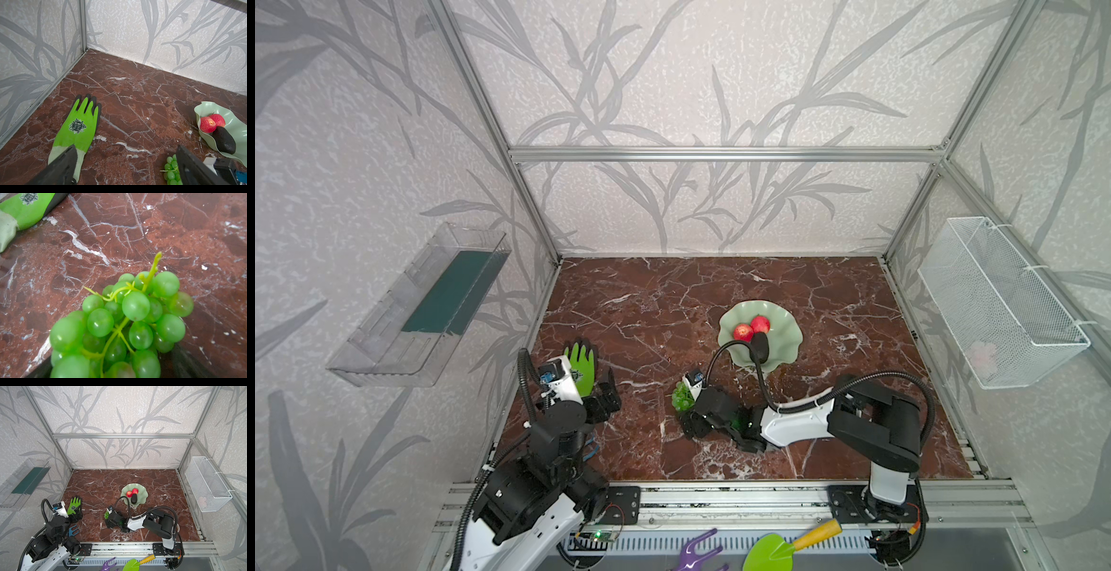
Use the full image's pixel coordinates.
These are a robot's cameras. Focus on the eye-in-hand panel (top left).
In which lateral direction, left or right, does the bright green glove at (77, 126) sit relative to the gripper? left
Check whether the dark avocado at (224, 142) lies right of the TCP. yes
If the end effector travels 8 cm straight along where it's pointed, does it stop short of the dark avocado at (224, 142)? yes
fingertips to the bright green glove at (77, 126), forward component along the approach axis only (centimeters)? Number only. 17.1
